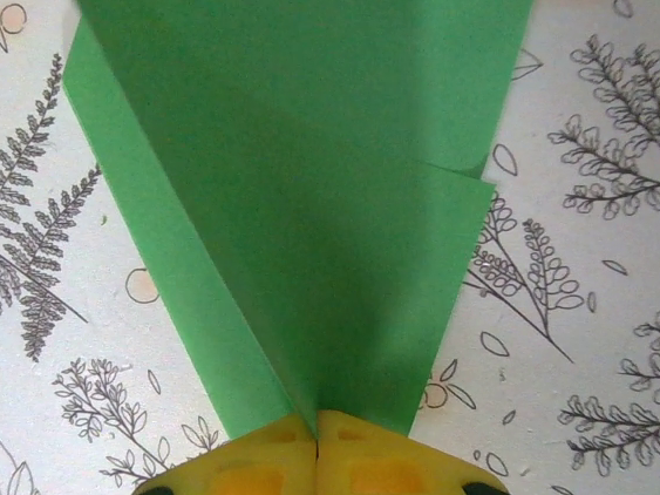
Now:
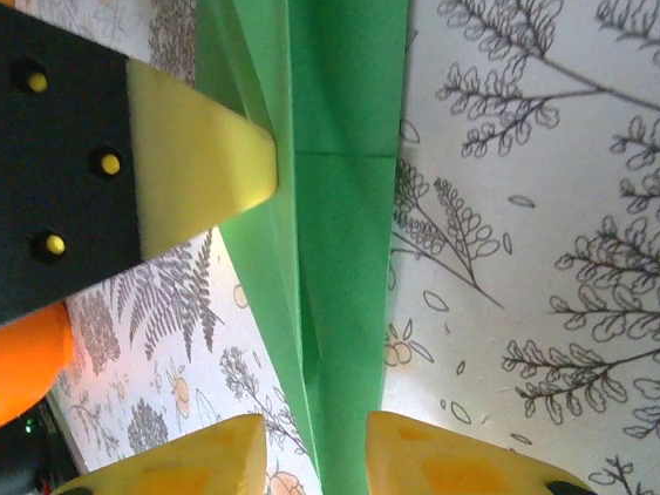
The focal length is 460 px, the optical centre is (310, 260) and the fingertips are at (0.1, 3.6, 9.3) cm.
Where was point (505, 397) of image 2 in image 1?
[554, 449]
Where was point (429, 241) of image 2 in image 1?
[503, 280]
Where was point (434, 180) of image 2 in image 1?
[524, 219]
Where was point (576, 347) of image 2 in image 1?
[636, 407]
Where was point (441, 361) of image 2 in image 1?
[485, 409]
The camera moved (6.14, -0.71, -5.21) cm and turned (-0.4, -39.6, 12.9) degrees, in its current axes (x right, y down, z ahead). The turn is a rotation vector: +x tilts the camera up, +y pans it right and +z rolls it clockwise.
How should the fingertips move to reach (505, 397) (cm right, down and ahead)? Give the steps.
In image 1: (554, 449)
Lens distortion: small
Without the rotation = (554, 449) rotated by (0.4, 39.6, -12.9) degrees = (1565, 499)
Parallax in x = 1565 - 505 = 1060 px
Pixels from centre = 1565 - 310 = 1255 px
Depth = (focal length * move right - pixels from centre * move ahead) / parallax = (460 * 6.14 - 1255 * (-5.21)) / 1060 = (2824.4 - (-6538.55)) / 1060 = 9362.95 / 1060 = 8.8 cm
Right of the camera = (x - centre x) * depth / focal length = (505 - 310) * 8.8 / 460 = 3.7 cm
Down from the camera = (y - centre y) * depth / focal length = (397 - 260) * 8.8 / 460 = 2.6 cm
From the fingertips = (right, down, depth) - fingertips = (3.7, 2.6, 8.8) - (0.1, 3.6, 9.3) = (3.6, -1.0, -0.5) cm
Between the fingers? maybe
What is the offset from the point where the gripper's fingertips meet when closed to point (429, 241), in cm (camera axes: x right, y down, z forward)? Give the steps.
In image 1: (503, 280)
Lens distortion: small
Without the rotation = (503, 280) rotated by (0.4, 39.6, -12.9) degrees = (1182, 147)
Parallax in x = 1182 - 429 = 753 px
Pixels from centre = 1182 - 310 = 872 px
Depth = (focal length * move right - pixels from centre * move ahead) / parallax = (460 * 6.14 - 872 * (-5.21)) / 753 = (2824.4 - (-4543.12)) / 753 = 7367.52 / 753 = 9.8 cm
Right of the camera = (x - centre x) * depth / focal length = (429 - 310) * 9.8 / 460 = 2.5 cm
Down from the camera = (y - centre y) * depth / focal length = (241 - 260) * 9.8 / 460 = -0.4 cm
From the fingertips = (right, down, depth) - fingertips = (2.5, -0.4, 9.8) - (0.1, 3.6, 9.3) = (2.4, -4.0, 0.5) cm
Between the fingers? no
